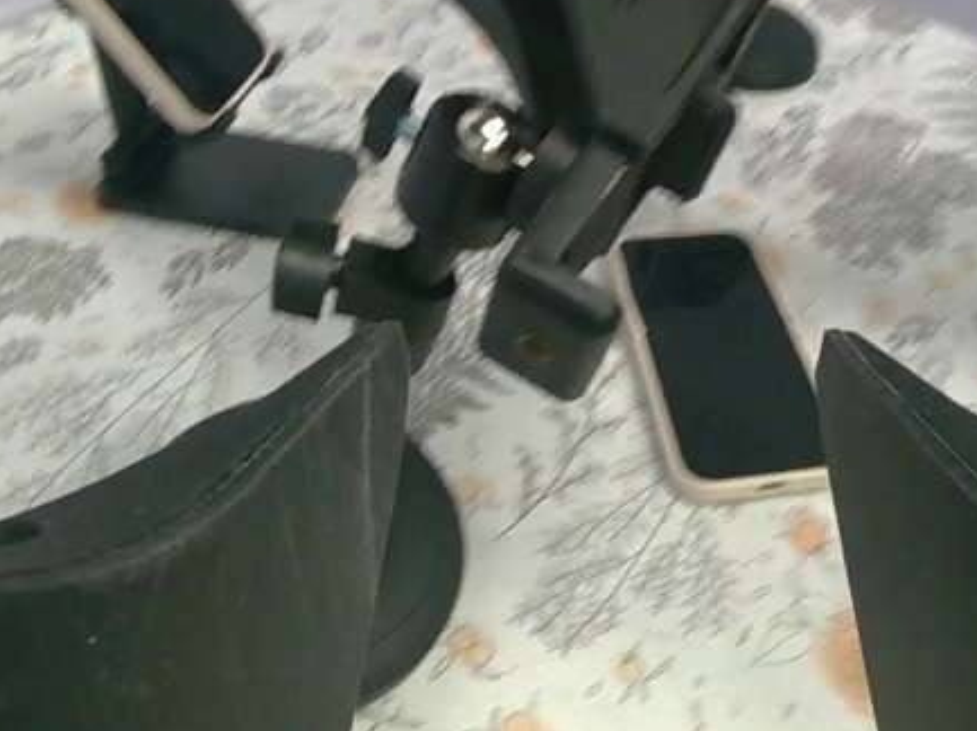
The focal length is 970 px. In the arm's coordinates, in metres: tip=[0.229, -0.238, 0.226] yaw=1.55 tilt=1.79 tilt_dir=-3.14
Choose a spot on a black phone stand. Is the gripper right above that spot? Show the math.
Black phone stand: pixel (224, 181)
Where the gripper would land: below the picture
Error right in the picture ~ -0.184 m
Error up in the picture ~ 0.294 m
Picture right, in the arm's axes = (cos(yaw), sin(yaw)) = (cos(1.55), sin(1.55)) = (0.021, 1.000)
Picture up, in the arm's axes = (-sin(yaw), cos(yaw)) = (-1.000, 0.021)
Move = error right * picture right + error up * picture up = -0.184 * (0.021, 1.000) + 0.294 * (-1.000, 0.021) = (-0.298, -0.178) m
Goal = tip + move = (0.229, -0.238) + (-0.298, -0.178) = (-0.069, -0.416) m
Length of the move = sqrt((-0.298)**2 + (-0.178)**2) = 0.347 m
Lined up (within 0.02 m)? 0.347 >= 0.02, so no
